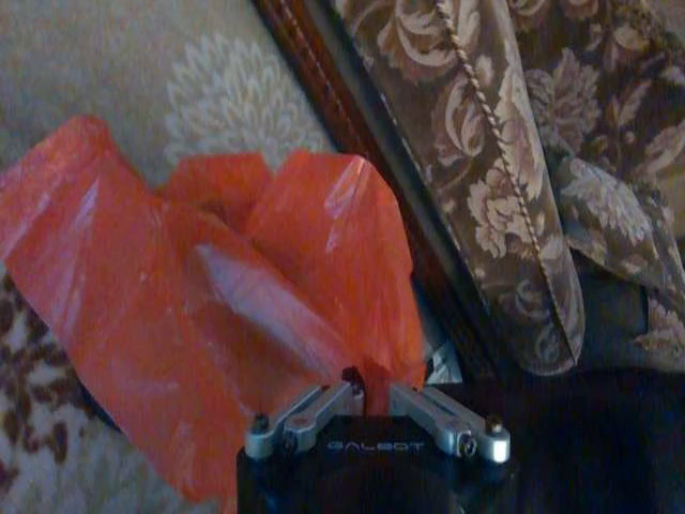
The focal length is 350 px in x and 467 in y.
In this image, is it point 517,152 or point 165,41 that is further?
point 517,152

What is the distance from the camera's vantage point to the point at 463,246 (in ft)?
2.812

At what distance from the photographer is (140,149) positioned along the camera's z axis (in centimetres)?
60.1

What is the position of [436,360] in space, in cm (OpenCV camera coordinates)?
(32.2, 27.1, 126.7)

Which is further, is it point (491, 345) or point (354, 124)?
point (491, 345)

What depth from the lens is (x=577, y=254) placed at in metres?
1.112

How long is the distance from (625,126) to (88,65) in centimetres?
158.3

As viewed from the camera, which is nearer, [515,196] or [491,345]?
[515,196]

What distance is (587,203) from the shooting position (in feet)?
3.647

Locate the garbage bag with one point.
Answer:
[268, 280]

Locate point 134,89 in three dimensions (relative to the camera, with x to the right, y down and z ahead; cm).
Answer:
(-37.6, -22.7, 60.9)

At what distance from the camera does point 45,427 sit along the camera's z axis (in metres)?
0.450

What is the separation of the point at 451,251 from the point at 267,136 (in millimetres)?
562

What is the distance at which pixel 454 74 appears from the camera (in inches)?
25.85

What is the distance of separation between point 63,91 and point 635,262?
145.3 centimetres

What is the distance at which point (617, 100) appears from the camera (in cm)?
120.1

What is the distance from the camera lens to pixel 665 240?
1.271m

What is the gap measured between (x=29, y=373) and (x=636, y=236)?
4.916 feet
